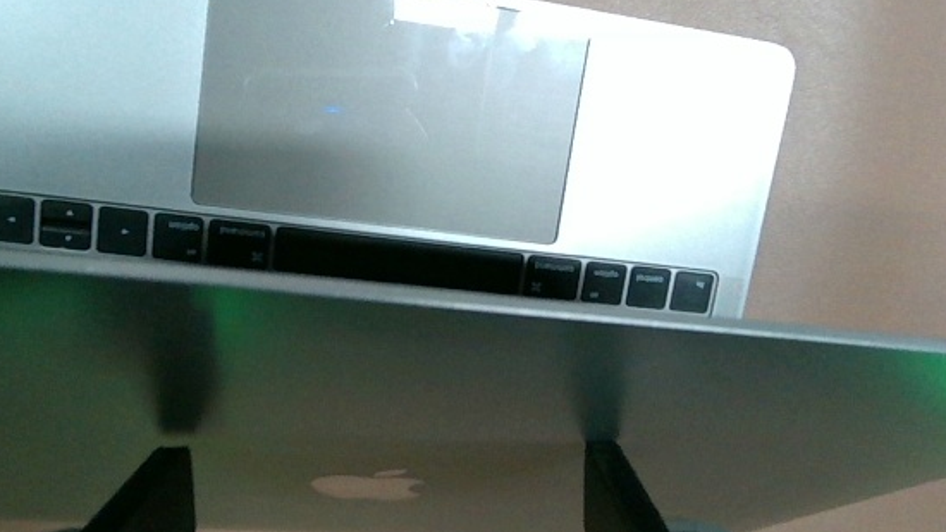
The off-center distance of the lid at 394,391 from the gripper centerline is 3 millimetres right.
